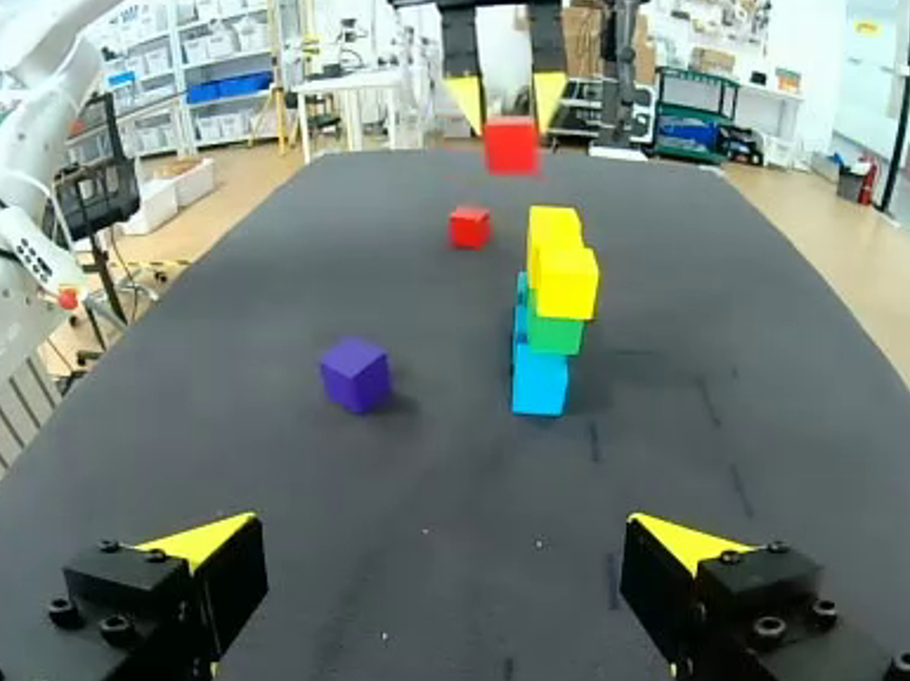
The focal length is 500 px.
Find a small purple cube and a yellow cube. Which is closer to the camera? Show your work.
Small purple cube: pixel (355, 365), depth ≈ 28.4 cm
Yellow cube: pixel (570, 268), depth ≈ 25.4 cm
Comparison: 25.4 < 28.4
Answer: yellow cube
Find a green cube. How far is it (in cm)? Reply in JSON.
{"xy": [549, 334], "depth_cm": 27.2}
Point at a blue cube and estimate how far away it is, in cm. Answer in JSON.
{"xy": [537, 393], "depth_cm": 28.7}
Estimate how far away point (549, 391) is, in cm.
28.5
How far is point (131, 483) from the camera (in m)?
0.242
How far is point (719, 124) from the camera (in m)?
3.676
